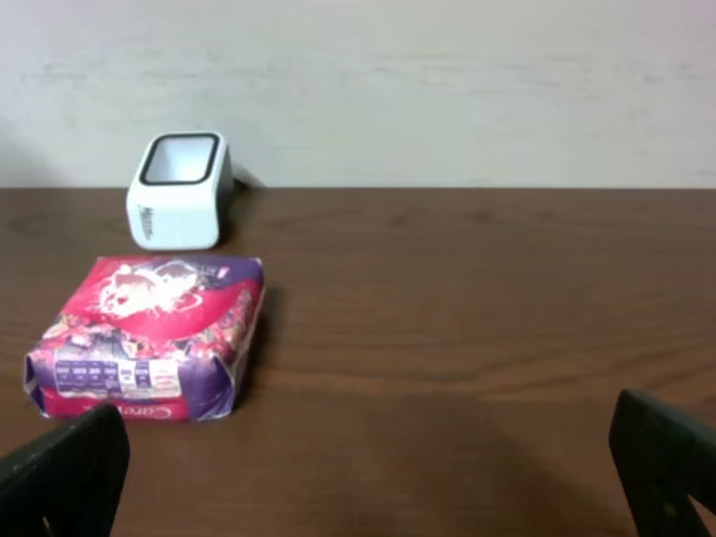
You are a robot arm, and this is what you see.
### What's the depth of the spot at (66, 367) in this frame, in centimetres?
approximately 27.6 cm

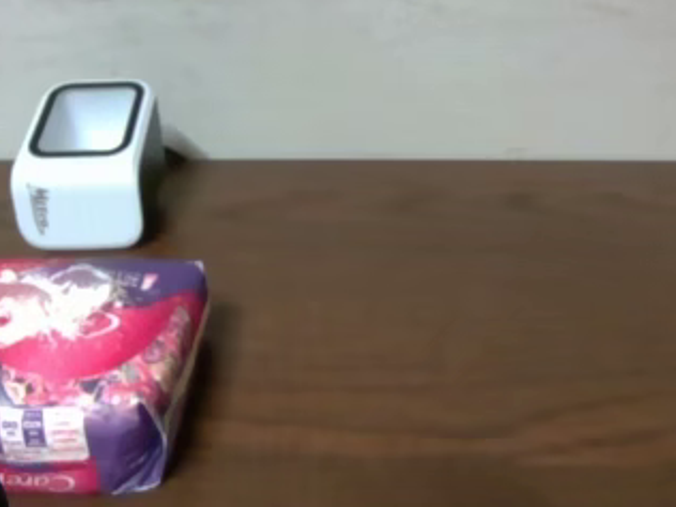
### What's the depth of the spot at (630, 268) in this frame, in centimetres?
approximately 43.8 cm

